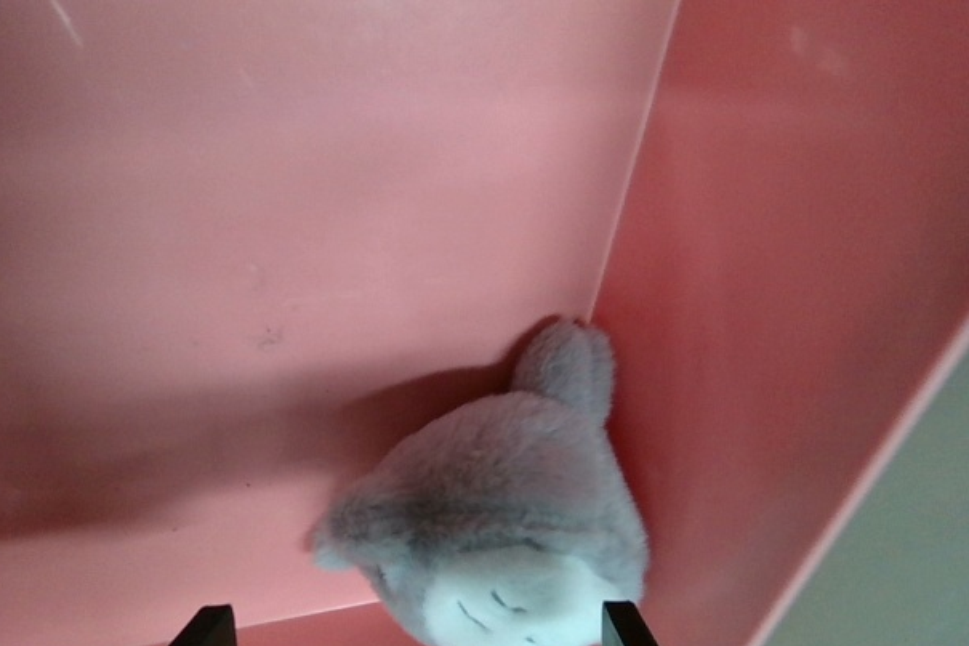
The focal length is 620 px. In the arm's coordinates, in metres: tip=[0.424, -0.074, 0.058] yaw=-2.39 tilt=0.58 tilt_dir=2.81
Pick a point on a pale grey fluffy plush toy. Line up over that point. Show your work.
Pale grey fluffy plush toy: at (494, 532)
Spot straight below the gripper: (416, 603)
Gap right in the picture ≈ 0.021 m
Gap up in the picture ≈ 0.023 m
Picture right, in the arm's axes = (cos(yaw), sin(yaw)) = (cos(-2.39), sin(-2.39)) = (-0.731, -0.683)
Picture up, in the arm's axes = (-sin(yaw), cos(yaw)) = (0.683, -0.731)
Move = gap right × picture right + gap up × picture up = 0.021 × (-0.731, -0.683) + 0.023 × (0.683, -0.731) = (0.000, -0.031) m
Target = tip + move = (0.424, -0.074) + (0.000, -0.031) = (0.424, -0.105) m
Distance to move = √(0.000² + (-0.031)²) = 0.031 m
Already lined up (within 0.02 m)? 0.031 ≥ 0.02, so no
